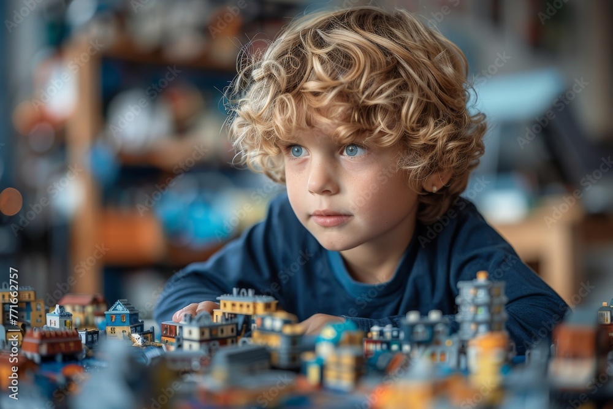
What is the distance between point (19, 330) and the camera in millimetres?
776

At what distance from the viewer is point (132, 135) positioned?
246 cm

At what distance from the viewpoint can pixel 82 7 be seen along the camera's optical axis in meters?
2.50

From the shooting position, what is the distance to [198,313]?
80 cm

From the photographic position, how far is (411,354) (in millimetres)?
639

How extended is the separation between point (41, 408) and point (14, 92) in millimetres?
2928

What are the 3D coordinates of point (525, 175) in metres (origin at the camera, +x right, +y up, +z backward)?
(0.86, 0.12, -2.51)

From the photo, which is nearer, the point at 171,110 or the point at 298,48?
the point at 298,48

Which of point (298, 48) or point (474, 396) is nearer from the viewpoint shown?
point (474, 396)

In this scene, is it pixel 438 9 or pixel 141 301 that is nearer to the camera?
pixel 141 301

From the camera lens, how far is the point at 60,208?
262 centimetres

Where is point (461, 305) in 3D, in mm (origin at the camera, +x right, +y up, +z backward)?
(169, -109, -693)

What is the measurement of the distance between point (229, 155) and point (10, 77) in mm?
1341

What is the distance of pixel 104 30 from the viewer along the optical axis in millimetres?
2408

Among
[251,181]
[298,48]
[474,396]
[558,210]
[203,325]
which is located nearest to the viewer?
[474,396]

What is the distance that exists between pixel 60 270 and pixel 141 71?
0.88m

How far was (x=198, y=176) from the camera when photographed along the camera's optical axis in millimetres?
2631

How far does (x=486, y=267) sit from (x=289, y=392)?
22.0 inches

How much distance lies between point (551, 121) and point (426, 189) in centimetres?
167

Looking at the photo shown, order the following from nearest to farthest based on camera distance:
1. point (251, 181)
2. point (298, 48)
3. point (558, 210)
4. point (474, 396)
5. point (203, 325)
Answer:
1. point (474, 396)
2. point (203, 325)
3. point (298, 48)
4. point (558, 210)
5. point (251, 181)

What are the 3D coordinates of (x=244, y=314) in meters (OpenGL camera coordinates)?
(-0.08, -0.14, -0.79)

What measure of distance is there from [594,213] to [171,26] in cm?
183

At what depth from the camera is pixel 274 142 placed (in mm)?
974
